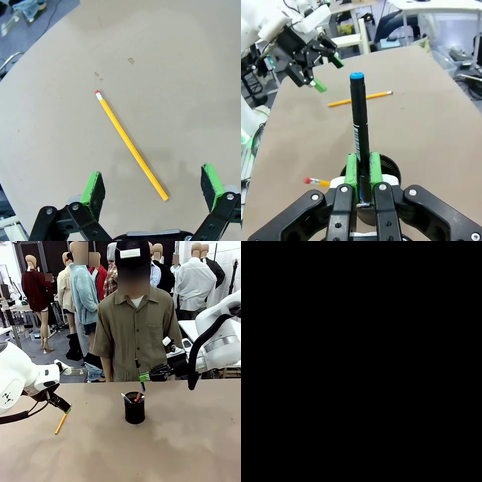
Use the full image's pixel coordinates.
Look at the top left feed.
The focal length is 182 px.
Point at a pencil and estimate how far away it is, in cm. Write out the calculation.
Location: (130, 145)
Edge pixels: (95, 91), (166, 200)
Apparent span = sqrt((166 - 95)^2 + (200 - 91)^2) = 130 px
Physical span: about 18.5 cm
Depth = focal length * physical span / apparent span = 182 * 18.5 / 130 = 25.9 cm
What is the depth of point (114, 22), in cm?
27.7
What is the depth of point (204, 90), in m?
0.242
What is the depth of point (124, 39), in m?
0.270
